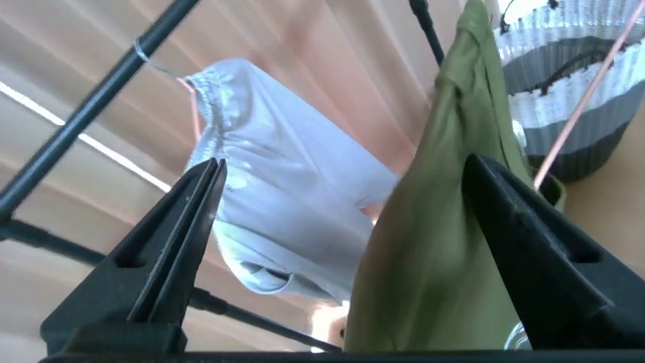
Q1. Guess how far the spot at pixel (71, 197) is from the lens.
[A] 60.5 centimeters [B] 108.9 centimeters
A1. A

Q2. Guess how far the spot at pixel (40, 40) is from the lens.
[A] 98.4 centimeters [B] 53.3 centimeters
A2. B

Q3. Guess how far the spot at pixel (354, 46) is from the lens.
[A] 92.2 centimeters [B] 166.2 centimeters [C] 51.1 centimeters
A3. A

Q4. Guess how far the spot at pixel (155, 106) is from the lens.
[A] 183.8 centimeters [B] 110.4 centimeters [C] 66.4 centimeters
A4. C

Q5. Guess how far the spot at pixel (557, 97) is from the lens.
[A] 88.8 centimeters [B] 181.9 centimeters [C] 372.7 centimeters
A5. A

